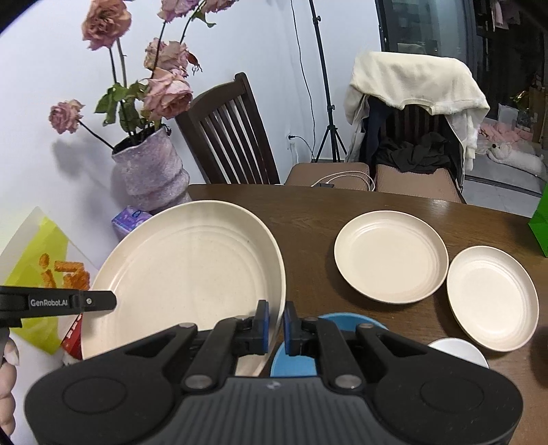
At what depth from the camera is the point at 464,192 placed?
1.502 m

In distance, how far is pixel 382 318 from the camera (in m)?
0.342

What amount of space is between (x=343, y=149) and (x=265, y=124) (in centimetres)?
64.8

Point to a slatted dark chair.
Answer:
(229, 136)

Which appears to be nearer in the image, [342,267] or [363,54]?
[342,267]

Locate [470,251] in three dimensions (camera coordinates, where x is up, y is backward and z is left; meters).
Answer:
(-0.007, -0.347, -0.338)

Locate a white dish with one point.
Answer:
[459, 351]

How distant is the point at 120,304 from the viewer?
0.611 ft

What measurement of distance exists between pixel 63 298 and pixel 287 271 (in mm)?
352

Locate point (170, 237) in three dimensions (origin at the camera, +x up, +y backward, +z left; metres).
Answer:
(0.009, -0.206, 0.090)

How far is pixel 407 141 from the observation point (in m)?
1.021

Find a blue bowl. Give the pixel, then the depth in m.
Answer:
(294, 363), 0.286 m

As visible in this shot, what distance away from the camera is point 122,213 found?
0.508 metres

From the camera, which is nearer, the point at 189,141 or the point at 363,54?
the point at 189,141

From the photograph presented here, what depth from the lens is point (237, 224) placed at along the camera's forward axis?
0.186m

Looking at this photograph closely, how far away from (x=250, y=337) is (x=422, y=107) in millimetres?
1206

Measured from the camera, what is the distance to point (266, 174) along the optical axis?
3.640ft

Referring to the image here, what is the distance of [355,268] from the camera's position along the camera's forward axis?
40.0cm

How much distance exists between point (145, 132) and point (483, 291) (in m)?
0.656

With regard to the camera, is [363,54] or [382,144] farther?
[382,144]
